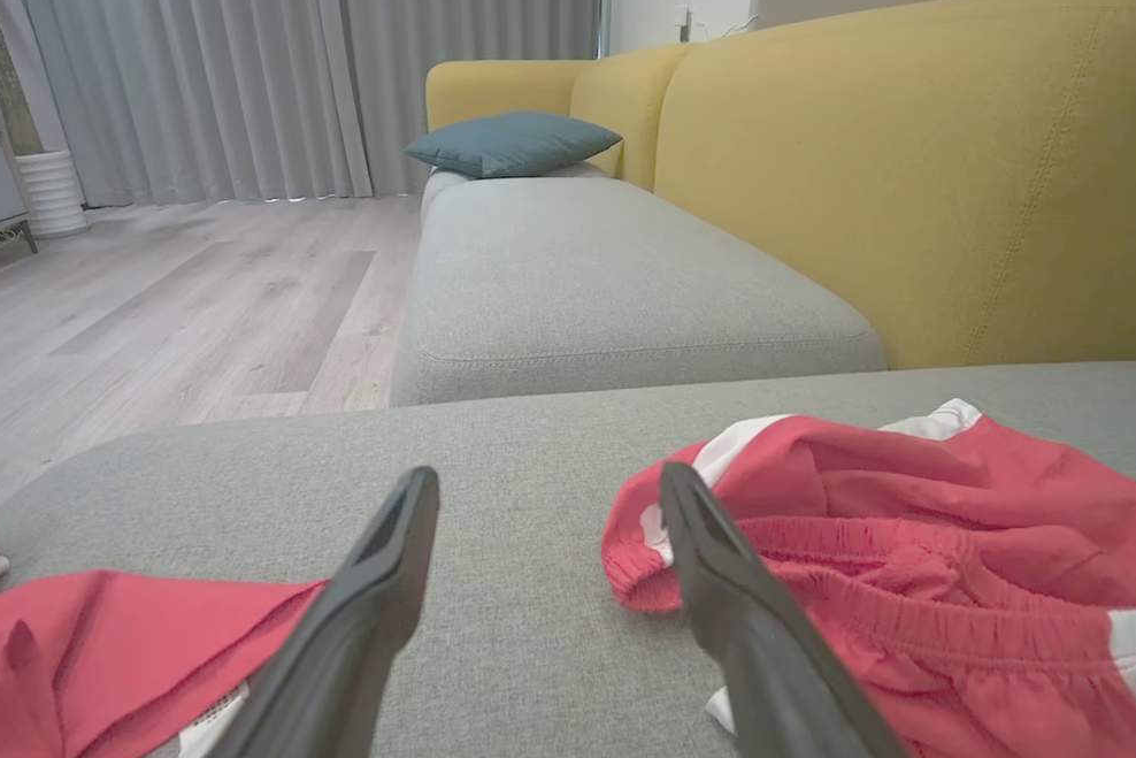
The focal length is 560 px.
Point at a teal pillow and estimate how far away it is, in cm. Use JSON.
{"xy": [513, 140], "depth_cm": 153.9}
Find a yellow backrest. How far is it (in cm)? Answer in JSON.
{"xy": [960, 168], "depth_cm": 56.6}
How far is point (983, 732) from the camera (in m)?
0.155
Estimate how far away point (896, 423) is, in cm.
34.9
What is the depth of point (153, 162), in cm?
313.8
